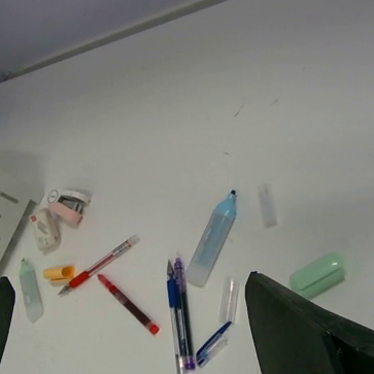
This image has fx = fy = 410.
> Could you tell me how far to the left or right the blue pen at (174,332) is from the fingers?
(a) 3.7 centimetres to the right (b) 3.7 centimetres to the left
(a)
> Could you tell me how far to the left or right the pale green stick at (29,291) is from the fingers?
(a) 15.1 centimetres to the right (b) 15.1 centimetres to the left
(b)
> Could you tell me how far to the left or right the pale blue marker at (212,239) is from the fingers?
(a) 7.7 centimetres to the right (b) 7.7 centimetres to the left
(a)
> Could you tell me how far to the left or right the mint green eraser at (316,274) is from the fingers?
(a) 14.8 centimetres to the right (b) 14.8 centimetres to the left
(a)
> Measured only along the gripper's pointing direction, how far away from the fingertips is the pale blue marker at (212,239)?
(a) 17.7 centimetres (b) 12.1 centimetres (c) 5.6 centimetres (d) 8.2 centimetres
(a)
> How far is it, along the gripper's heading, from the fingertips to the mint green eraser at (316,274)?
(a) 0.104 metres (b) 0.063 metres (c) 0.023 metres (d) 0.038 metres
(a)
